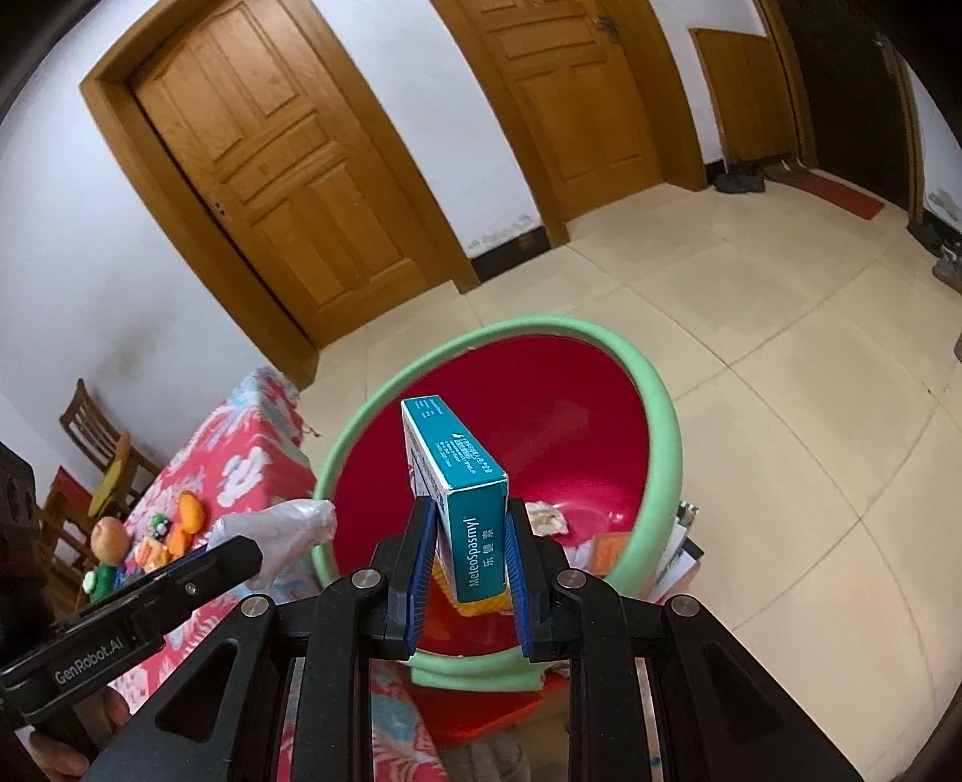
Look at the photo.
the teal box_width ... 0.022 meters
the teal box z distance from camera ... 0.115 meters
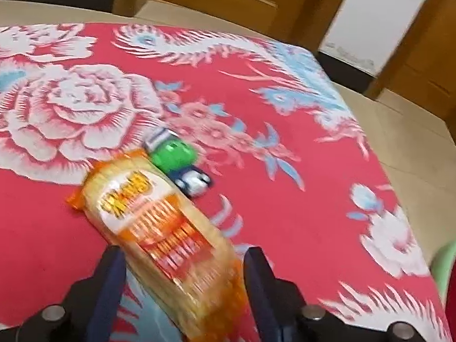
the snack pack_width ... 0.042 meters
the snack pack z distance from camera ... 0.128 meters
